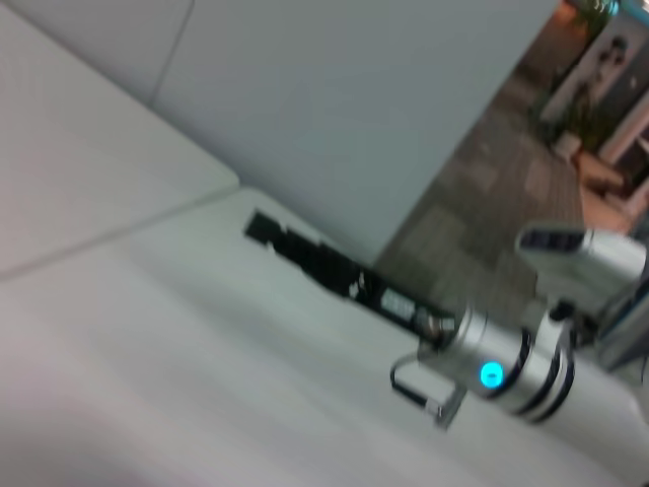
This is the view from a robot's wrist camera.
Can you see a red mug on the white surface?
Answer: No, there's no red mug
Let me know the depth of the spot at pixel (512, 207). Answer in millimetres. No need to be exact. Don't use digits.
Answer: Three thousand six hundred sixty-eight millimetres.
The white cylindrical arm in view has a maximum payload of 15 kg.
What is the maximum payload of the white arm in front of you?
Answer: 15 kg
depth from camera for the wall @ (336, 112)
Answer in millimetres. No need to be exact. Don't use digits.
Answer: Seven hundred sixty millimetres.
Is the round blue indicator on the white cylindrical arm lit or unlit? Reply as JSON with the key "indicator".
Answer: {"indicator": "lit"}
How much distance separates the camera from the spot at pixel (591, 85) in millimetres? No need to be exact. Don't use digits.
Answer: Four thousand seven hundred twenty-seven millimetres.
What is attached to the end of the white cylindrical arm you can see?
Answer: A long black tool or gripper
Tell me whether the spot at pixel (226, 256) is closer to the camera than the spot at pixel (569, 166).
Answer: Yes.
